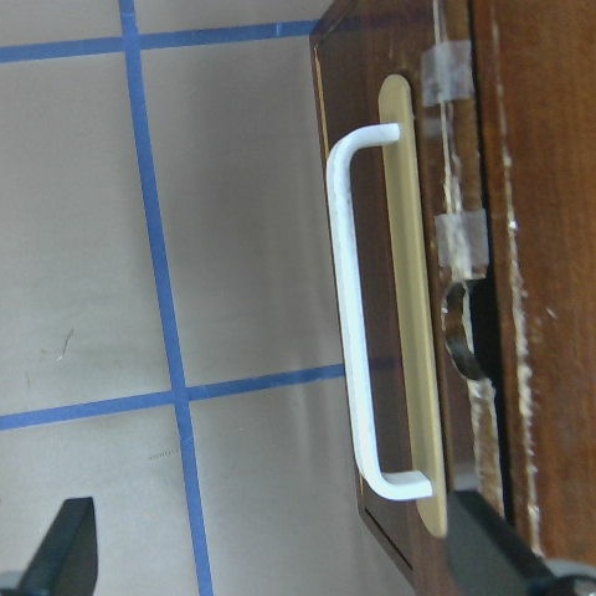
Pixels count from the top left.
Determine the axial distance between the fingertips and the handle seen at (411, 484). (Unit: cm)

about 9.4 centimetres

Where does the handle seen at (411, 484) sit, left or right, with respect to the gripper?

right

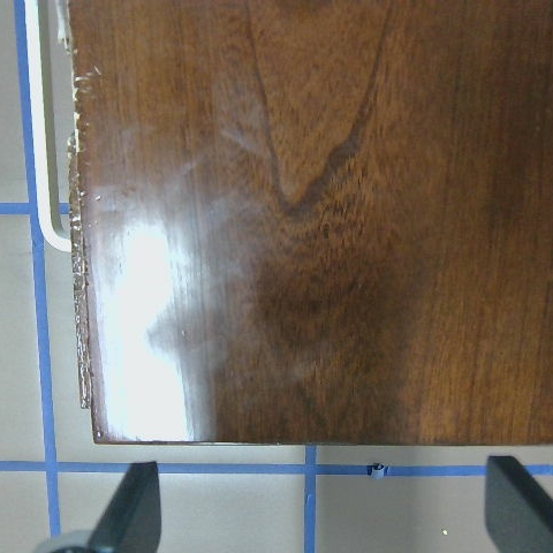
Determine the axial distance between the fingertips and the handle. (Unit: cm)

about 15.1 centimetres

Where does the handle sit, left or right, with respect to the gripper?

left

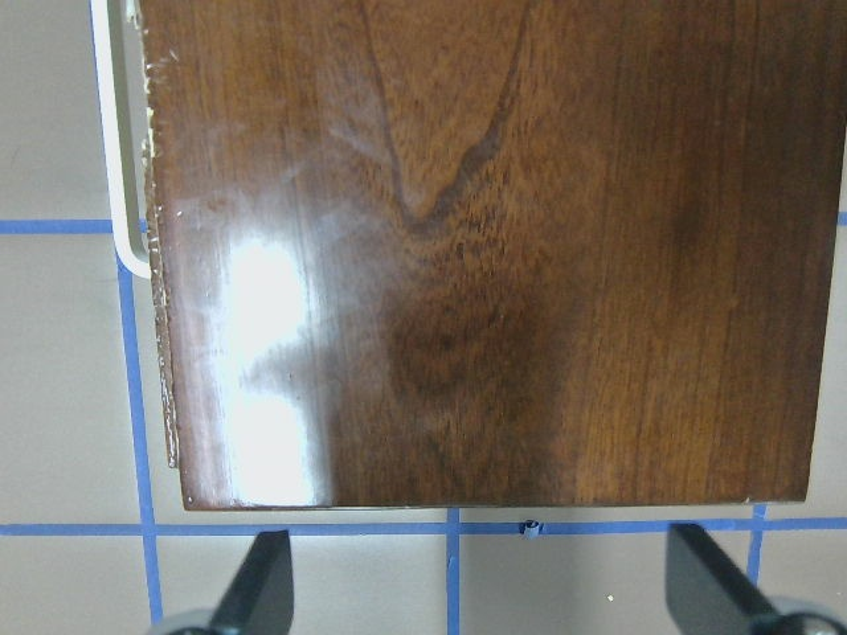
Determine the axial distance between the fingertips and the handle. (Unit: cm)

about 13.6 centimetres

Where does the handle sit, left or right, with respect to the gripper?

left

